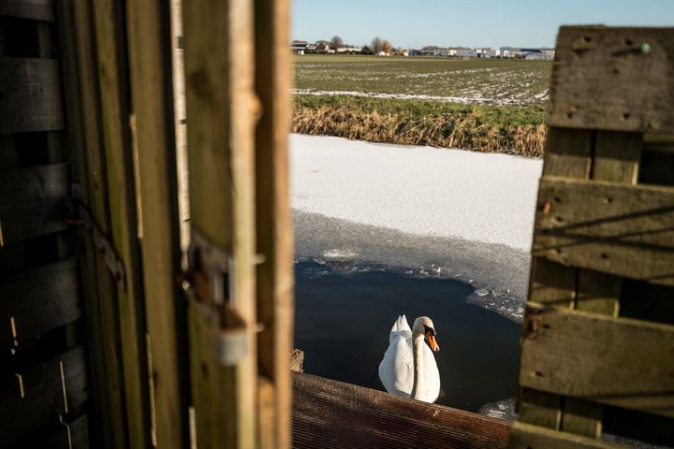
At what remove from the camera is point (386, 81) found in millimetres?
47438

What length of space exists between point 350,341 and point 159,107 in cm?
554

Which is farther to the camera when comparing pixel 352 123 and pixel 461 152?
pixel 352 123

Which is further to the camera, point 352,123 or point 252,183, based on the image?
point 352,123

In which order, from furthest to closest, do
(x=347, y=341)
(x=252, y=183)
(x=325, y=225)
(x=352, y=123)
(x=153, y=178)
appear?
(x=352, y=123) > (x=325, y=225) > (x=347, y=341) > (x=153, y=178) > (x=252, y=183)

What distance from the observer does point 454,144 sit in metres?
17.3

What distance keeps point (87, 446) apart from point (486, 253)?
7268 mm

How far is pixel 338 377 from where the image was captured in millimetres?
5828

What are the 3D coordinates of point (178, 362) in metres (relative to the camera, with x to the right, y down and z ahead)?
(-0.35, 0.30, 1.28)

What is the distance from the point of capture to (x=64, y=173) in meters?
1.77

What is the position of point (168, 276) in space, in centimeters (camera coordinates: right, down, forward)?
(-37, 11, 127)

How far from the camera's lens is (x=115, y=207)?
1.50 meters

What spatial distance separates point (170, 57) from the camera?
1217mm

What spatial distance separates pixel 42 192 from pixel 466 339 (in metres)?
5.45

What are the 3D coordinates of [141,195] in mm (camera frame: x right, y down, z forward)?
(-455, -67, 1359)

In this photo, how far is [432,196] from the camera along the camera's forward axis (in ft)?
38.9

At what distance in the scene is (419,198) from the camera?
11.7 metres

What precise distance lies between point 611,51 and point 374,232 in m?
8.20

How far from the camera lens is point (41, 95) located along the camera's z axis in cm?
167

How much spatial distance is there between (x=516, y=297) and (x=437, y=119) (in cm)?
1259

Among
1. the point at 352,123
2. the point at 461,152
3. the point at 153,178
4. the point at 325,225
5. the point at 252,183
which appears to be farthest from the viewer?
the point at 352,123

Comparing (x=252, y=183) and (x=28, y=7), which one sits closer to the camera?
(x=252, y=183)

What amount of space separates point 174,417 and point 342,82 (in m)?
45.3
